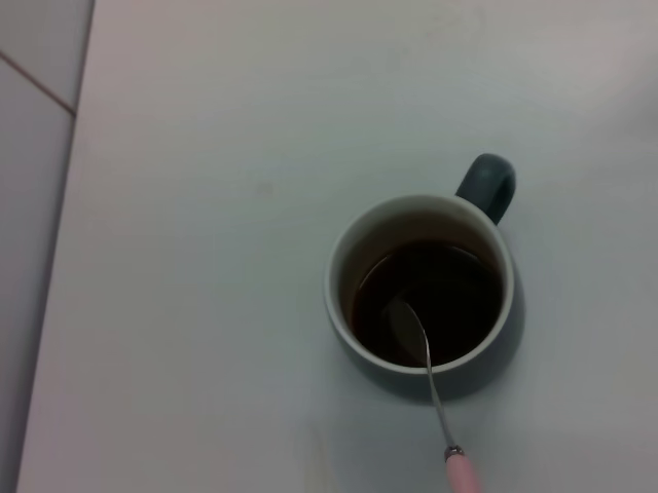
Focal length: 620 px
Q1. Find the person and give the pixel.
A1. Person not found

Q2. What's the camera's distance to point [375, 410]? Roughly is fine.
A2. 34 centimetres

Q3. Tell me the distance between the camera and the dark liquid. Roughly is fine.
A3. 33 centimetres

Q4. i need the depth for point [19, 29]
Roughly is fine.
A4. 40 centimetres

